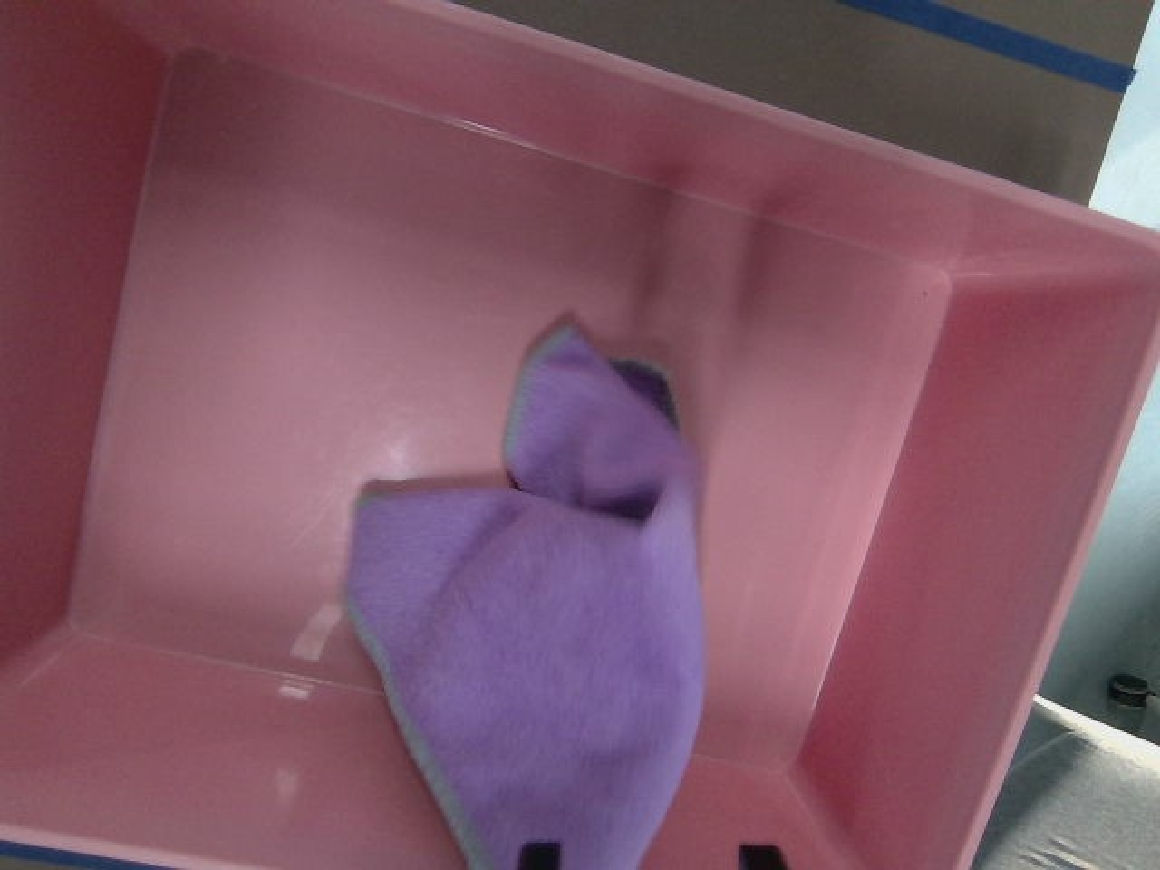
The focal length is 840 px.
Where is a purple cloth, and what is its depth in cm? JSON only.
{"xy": [546, 673], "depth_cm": 30.8}
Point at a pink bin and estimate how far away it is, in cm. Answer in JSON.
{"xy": [1015, 455], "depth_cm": 28.0}
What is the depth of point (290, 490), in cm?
31.5
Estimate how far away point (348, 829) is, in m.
0.26
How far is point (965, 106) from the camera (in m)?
0.32
